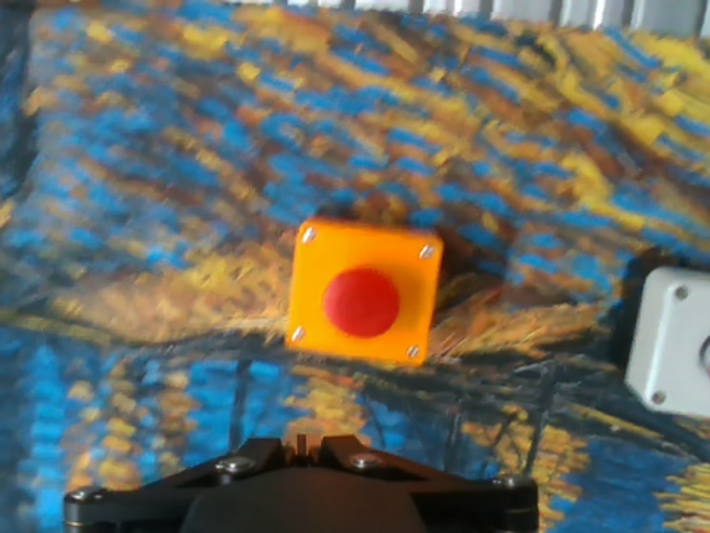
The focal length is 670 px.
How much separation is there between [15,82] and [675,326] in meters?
0.412

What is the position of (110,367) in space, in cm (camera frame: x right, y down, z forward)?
(-16.8, 7.0, 45.2)

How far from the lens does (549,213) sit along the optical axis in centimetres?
41.2

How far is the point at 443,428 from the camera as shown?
1.459ft

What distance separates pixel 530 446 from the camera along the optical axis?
1.454 ft

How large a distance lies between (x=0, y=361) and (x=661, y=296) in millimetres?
421

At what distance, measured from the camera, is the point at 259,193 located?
0.421m

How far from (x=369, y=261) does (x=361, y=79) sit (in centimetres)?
11.8

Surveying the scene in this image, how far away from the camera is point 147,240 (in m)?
0.432

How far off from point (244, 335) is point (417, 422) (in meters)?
0.128

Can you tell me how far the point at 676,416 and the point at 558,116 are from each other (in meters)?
0.201

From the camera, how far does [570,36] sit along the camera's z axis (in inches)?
15.39

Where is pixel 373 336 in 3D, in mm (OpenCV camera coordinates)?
(10, 36, 348)

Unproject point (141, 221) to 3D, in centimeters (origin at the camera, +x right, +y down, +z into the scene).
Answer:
(-14.0, -3.0, 42.9)

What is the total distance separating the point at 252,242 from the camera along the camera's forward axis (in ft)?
1.402

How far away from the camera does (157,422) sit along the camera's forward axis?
0.458 metres

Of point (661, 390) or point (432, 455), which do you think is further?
point (432, 455)

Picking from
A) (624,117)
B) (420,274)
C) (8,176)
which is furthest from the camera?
(8,176)

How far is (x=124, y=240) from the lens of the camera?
1.420 feet

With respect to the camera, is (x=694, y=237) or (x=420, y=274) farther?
(x=694, y=237)

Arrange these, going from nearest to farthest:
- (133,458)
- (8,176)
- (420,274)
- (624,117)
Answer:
(420,274) → (624,117) → (8,176) → (133,458)

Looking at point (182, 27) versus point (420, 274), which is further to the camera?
point (182, 27)

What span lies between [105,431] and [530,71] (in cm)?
36.5
